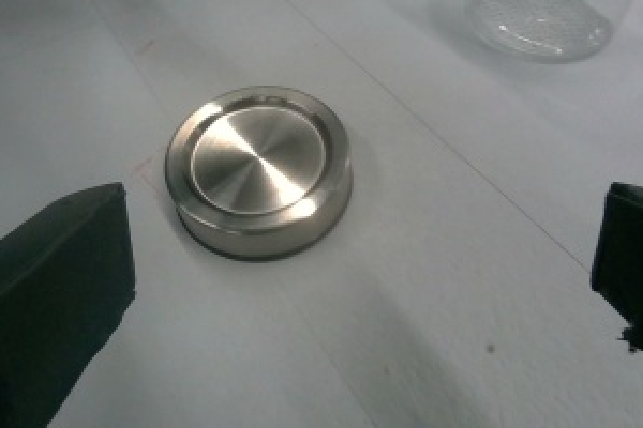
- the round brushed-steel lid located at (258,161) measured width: 7.0 centimeters
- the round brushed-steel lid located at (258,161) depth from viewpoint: 17.8 centimeters
